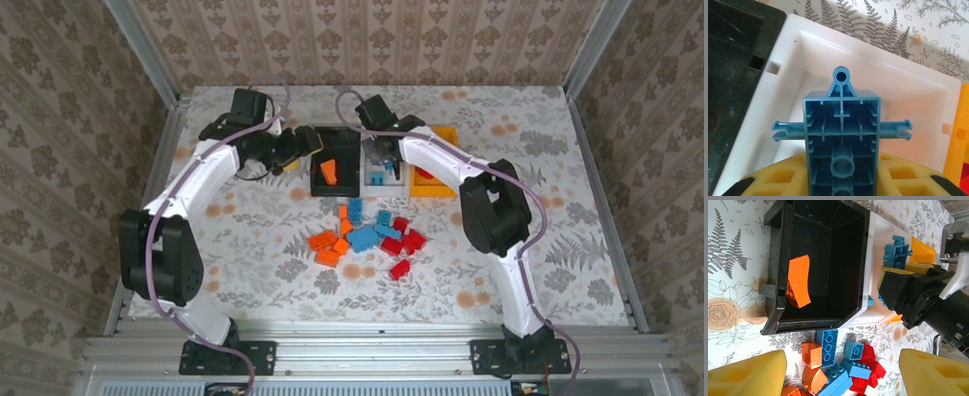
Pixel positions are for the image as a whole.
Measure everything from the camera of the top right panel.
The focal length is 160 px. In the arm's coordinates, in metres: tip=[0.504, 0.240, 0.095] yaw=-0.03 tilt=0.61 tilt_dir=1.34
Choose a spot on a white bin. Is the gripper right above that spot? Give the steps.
White bin: pixel (899, 93)
Spot straight below the gripper: (841, 158)
Gap right in the picture ≈ 0.058 m
Gap up in the picture ≈ 0.045 m
Picture right, in the arm's axes = (cos(yaw), sin(yaw)) = (cos(-0.03), sin(-0.03)) = (1.000, -0.030)
Picture up, in the arm's axes = (-sin(yaw), cos(yaw)) = (0.030, 1.000)
Move = gap right × picture right + gap up × picture up = 0.058 × (1.000, -0.030) + 0.045 × (0.030, 1.000) = (0.059, 0.043) m
Target = tip + move = (0.504, 0.240) + (0.059, 0.043) = (0.563, 0.283) m
Length of the move = √(0.059² + 0.043²) = 0.073 m
Lined up (within 0.02 m)? 0.073 ≥ 0.02, so no
